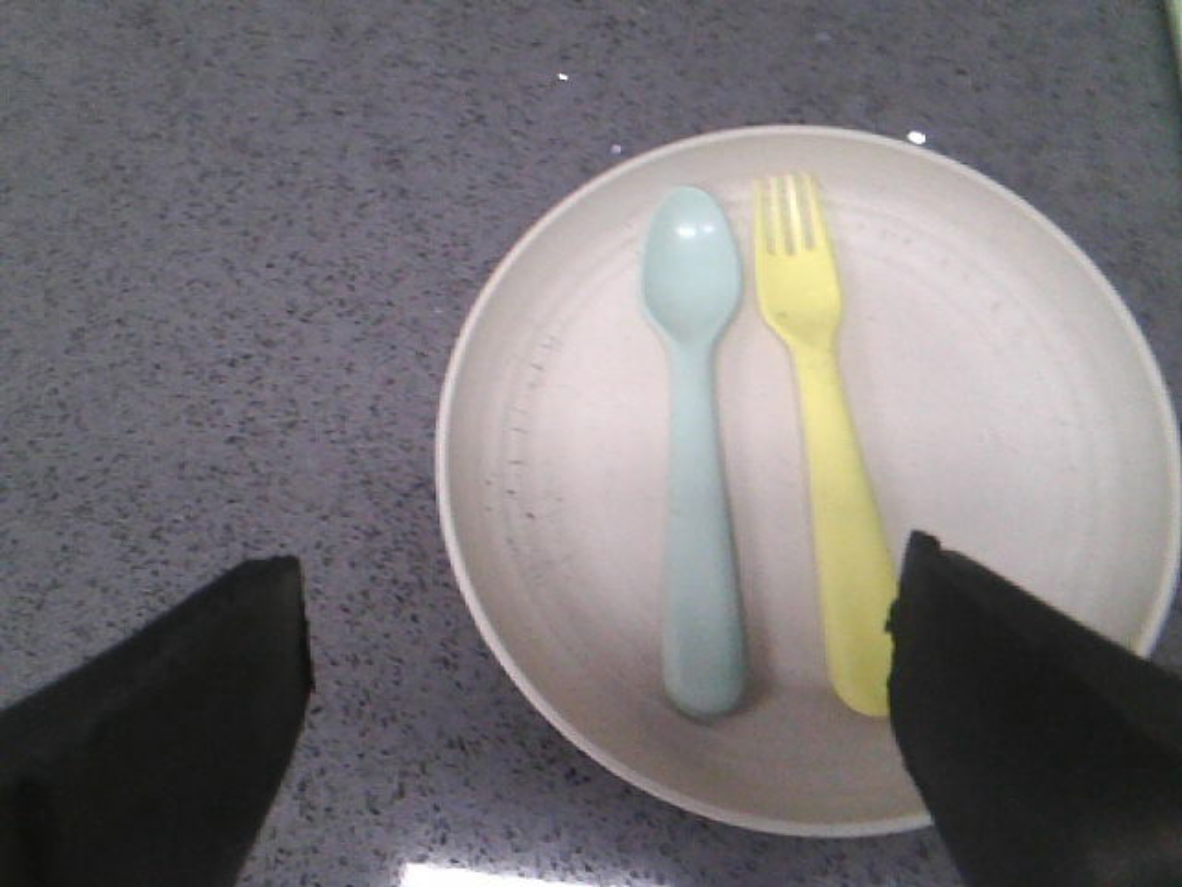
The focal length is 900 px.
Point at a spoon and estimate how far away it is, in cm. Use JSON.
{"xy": [691, 276], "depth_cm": 28.6}
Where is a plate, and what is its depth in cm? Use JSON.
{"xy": [1011, 405], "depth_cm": 26.4}
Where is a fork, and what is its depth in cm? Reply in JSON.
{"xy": [798, 287], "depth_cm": 28.2}
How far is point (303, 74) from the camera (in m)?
0.35
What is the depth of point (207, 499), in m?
0.29
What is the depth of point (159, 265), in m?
0.33
